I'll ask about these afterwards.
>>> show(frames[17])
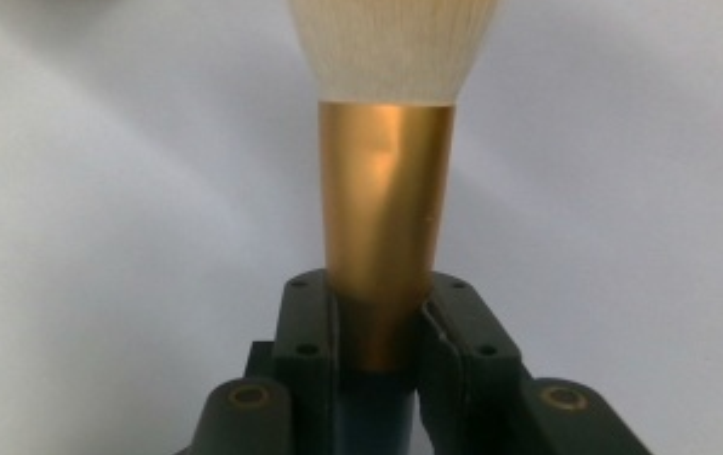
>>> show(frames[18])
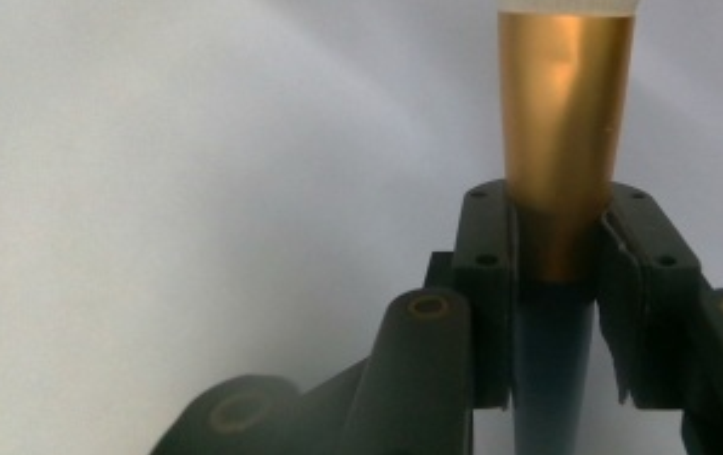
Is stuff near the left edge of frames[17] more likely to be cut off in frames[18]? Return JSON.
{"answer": "no"}
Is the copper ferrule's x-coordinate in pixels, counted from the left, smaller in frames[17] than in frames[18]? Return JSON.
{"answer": "yes"}
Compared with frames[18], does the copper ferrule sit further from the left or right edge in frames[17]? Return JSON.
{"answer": "right"}
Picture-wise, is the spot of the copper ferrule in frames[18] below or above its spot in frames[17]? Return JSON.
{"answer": "above"}
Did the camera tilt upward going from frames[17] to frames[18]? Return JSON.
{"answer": "no"}
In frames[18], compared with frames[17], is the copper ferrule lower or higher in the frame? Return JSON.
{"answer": "higher"}
